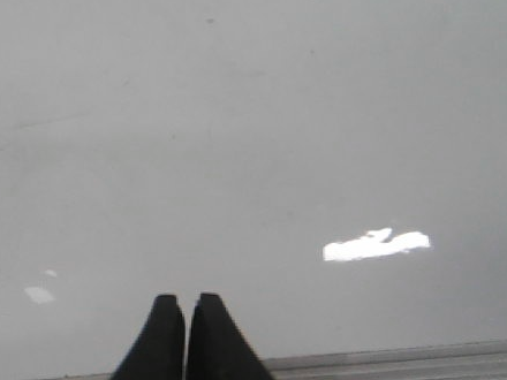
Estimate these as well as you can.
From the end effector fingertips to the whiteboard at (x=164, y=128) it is 7.0 cm.
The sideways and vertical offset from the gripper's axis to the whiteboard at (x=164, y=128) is 0.5 cm to the left and 2.6 cm up.
